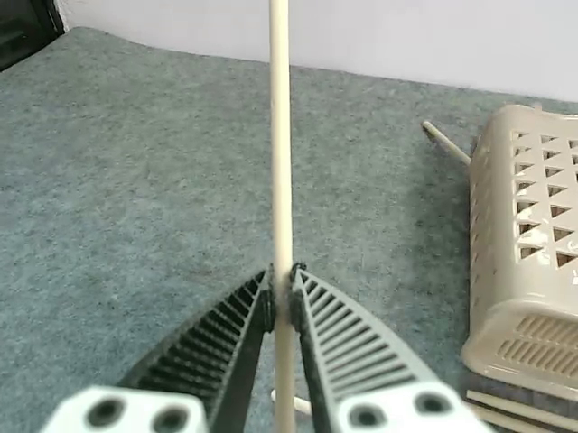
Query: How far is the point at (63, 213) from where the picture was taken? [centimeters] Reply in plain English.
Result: From where the picture was taken, the point at (63, 213) is about 31.5cm away.
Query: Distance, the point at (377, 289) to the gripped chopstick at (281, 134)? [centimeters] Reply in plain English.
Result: The segment joining the point at (377, 289) and the gripped chopstick at (281, 134) has a length of 16.0cm.
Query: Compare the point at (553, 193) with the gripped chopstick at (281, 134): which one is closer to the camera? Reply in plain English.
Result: Looking at the point at (553, 193) and the gripped chopstick at (281, 134), what sits nearer the lens is the gripped chopstick at (281, 134).
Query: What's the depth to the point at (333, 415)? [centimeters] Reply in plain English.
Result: Measured from the camera, the point at (333, 415) is 7.5cm away.
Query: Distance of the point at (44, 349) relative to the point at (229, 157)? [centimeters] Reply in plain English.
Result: As the crow flies, the point at (229, 157) to the point at (44, 349) is 19.9cm.
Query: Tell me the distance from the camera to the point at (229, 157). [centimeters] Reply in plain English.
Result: The image puts the point at (229, 157) at a depth of 35.9cm.
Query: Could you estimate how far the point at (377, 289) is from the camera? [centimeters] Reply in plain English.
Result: The distance from the camera to the point at (377, 289) is 26.2cm.
